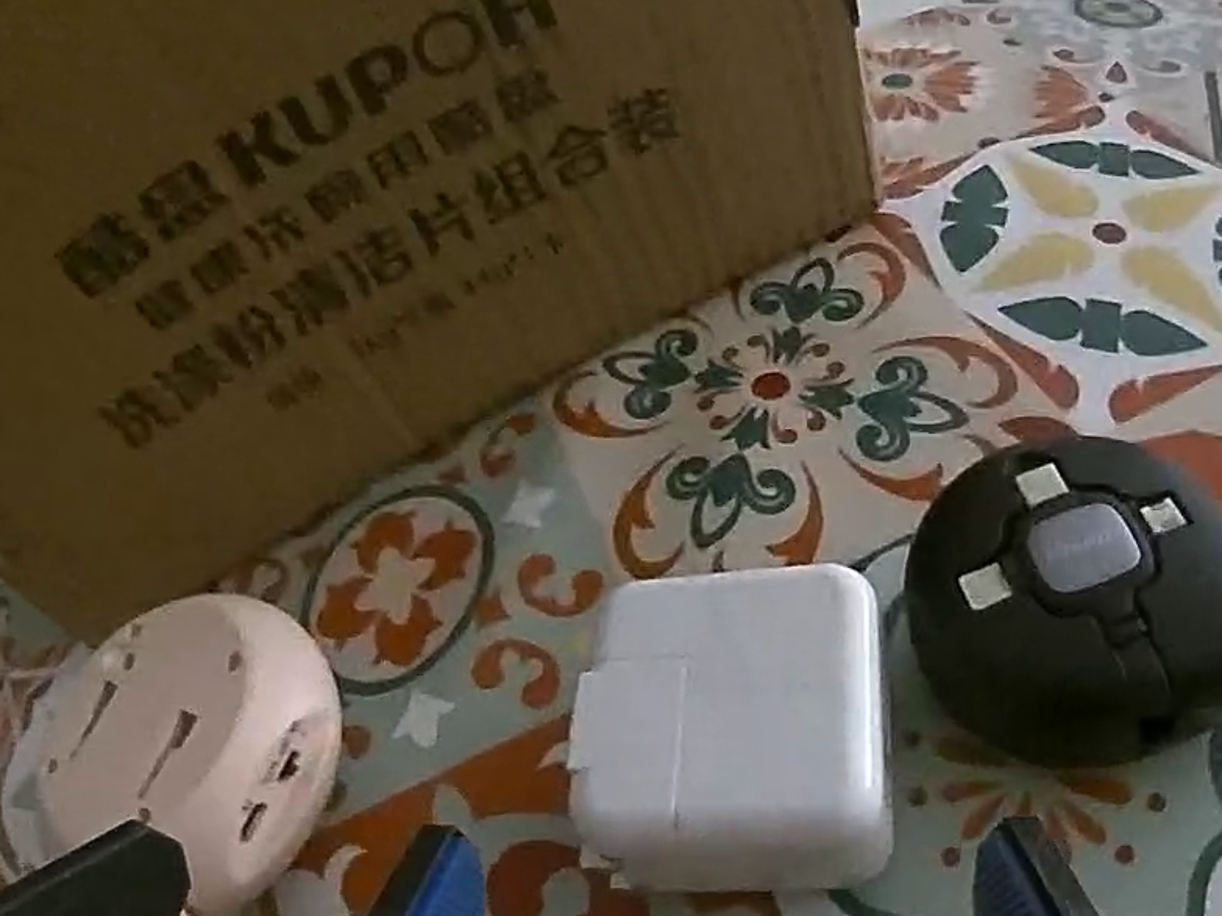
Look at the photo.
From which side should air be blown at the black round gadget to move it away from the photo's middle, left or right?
left
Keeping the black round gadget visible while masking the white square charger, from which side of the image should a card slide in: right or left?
left
